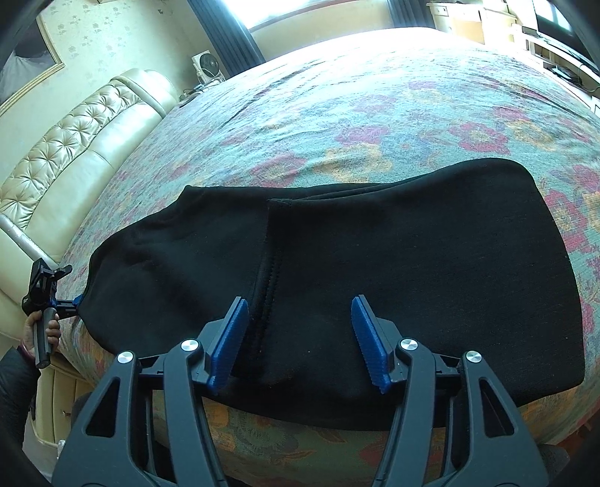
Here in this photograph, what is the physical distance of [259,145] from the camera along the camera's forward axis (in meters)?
0.327

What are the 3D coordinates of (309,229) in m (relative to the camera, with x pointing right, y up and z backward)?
(0.006, 0.009, -0.159)

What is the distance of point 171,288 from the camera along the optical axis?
0.622 feet

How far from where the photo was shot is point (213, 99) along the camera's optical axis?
81.1 centimetres

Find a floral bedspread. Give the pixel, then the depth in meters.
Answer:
(375, 112), 0.272 meters

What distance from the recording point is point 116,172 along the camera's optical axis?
893mm

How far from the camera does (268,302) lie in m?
0.145

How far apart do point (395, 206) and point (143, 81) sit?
6.156ft

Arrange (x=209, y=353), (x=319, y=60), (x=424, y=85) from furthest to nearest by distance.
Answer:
(x=319, y=60), (x=424, y=85), (x=209, y=353)

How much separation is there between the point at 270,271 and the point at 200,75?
8.730 ft

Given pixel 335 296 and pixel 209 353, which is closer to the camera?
pixel 209 353

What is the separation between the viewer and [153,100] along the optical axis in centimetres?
112.8

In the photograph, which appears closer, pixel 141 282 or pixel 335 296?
pixel 335 296

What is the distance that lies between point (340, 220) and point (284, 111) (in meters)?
0.337

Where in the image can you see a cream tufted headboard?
[75,149]

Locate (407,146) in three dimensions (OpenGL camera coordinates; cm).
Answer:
(11.1, 9.9, -20.7)

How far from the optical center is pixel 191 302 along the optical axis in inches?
6.77

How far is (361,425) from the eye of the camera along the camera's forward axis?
8.9 cm

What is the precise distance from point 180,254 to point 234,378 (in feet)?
0.475
